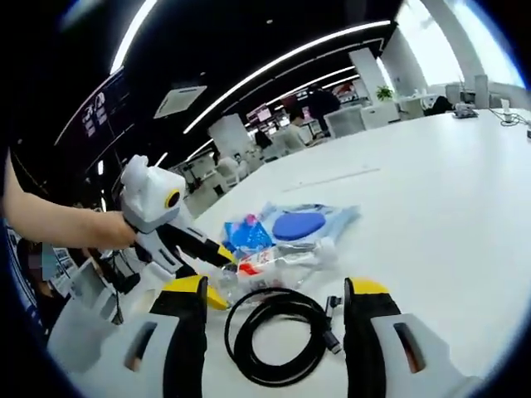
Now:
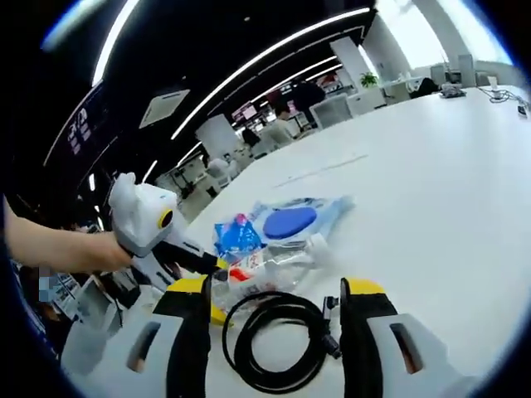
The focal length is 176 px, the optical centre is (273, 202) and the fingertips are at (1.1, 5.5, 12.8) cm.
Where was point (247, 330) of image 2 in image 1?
[249, 324]
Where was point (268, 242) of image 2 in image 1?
[277, 242]
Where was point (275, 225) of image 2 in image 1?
[284, 227]
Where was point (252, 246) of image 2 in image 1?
[263, 245]
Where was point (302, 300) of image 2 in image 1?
[306, 298]
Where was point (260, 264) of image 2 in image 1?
[271, 260]
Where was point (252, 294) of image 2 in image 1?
[259, 289]
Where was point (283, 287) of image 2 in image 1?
[289, 285]
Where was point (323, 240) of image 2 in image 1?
[332, 243]
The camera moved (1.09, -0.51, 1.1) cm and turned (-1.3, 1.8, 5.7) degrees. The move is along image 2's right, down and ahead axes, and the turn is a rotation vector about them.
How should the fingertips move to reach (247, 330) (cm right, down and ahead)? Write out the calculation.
Match in image 1: (249, 324)
Lens distortion: too large to triangulate
Estimated depth ~ 15.3 cm
Right of the camera ~ -2.8 cm
Down from the camera ~ 14.1 cm
From the fingertips = (right, down, depth) - fingertips = (-2.8, 14.1, 15.3) - (1.1, 5.5, 12.8) = (-3.9, 8.6, 2.5) cm
Between the fingers? no
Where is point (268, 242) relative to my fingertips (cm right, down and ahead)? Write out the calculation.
Match in image 1: (277, 242)
Lens distortion: small
With the camera's turn undone = (277, 242) rotated by (1.3, -1.8, -5.7) degrees = (275, 237)
Parallax in x = 275 - 268 = 7 px, too small to triangulate
Estimated depth ~ 28.1 cm
Right of the camera ~ -0.8 cm
Down from the camera ~ 6.6 cm
From the fingertips = (right, down, depth) - fingertips = (-0.8, 6.6, 28.1) - (1.1, 5.5, 12.8) = (-1.9, 1.1, 15.3) cm
Between the fingers? no
